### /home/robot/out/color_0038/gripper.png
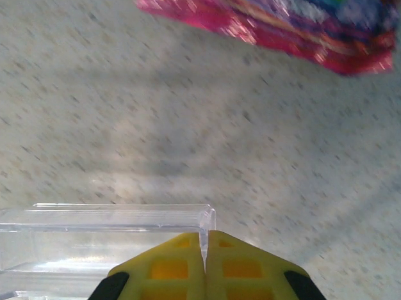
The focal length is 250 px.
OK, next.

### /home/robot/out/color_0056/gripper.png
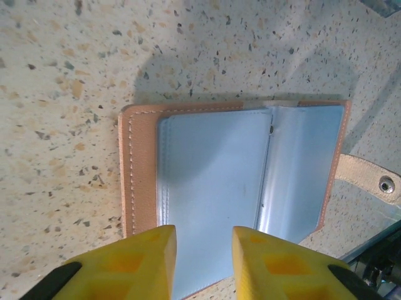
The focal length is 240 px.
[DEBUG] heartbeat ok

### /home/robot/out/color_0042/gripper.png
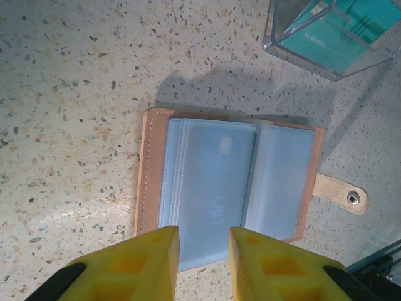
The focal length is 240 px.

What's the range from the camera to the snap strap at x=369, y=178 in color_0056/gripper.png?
The snap strap at x=369, y=178 in color_0056/gripper.png sits about 173 mm away.
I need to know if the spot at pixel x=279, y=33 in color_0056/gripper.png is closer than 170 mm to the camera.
Yes.
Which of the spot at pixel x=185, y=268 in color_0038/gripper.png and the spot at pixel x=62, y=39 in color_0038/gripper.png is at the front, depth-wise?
The spot at pixel x=185, y=268 in color_0038/gripper.png sits closer.
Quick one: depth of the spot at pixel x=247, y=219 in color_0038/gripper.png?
I'd estimate 159 mm.
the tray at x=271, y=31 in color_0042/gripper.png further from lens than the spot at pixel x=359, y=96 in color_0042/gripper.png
No.
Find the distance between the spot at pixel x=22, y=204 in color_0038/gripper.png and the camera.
About 178 mm.
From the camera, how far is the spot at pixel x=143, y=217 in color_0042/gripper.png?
About 137 mm from the camera.
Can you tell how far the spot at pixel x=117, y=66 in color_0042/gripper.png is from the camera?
The spot at pixel x=117, y=66 in color_0042/gripper.png sits about 120 mm away.
